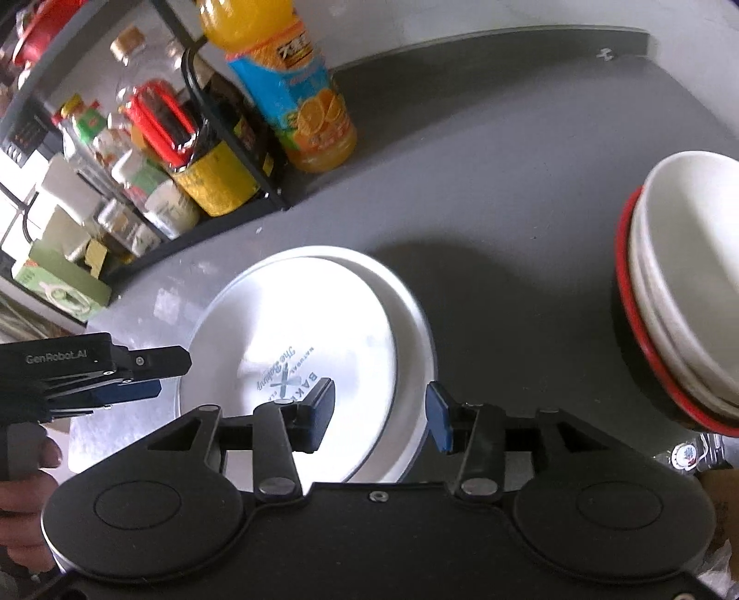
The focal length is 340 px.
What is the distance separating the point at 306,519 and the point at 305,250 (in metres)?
0.19

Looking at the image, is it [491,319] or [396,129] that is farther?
[396,129]

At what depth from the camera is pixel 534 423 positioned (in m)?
0.08

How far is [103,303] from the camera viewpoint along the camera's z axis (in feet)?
1.32

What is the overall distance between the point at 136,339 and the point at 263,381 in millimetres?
271

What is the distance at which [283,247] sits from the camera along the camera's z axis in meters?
0.33

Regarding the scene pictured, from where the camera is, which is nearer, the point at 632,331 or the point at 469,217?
the point at 632,331

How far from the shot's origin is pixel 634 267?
0.13 m

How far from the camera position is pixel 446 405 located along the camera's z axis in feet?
0.33

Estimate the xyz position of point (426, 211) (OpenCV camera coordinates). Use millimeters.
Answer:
(40, -84, 294)

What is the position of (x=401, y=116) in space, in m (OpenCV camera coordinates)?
(0.025, -0.228, 0.367)

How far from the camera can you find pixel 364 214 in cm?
31.4

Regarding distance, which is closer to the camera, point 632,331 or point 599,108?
point 632,331

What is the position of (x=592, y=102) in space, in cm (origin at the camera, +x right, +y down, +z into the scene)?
(25.3, -24.4, 29.9)

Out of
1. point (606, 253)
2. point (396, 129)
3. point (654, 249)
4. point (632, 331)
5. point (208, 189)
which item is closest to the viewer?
point (654, 249)

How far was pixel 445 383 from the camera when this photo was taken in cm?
22.8

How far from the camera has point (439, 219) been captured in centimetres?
28.6

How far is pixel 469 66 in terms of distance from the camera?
38.3 centimetres

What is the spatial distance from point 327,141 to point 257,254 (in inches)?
5.40

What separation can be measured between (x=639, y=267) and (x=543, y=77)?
36.6 cm

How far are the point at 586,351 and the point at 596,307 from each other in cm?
3.5

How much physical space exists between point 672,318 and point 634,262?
0.04m

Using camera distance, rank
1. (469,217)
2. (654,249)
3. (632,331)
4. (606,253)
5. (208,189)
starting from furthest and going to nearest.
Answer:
(208,189) > (469,217) > (606,253) > (632,331) > (654,249)
